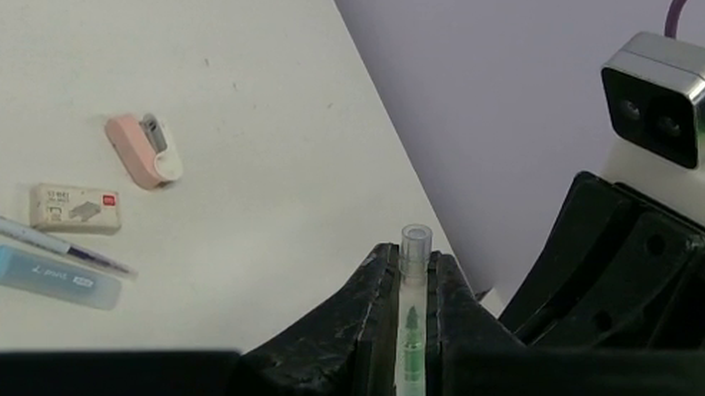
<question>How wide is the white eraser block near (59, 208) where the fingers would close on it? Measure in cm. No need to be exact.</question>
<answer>3 centimeters</answer>
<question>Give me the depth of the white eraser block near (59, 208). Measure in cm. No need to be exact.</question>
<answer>39 centimeters</answer>
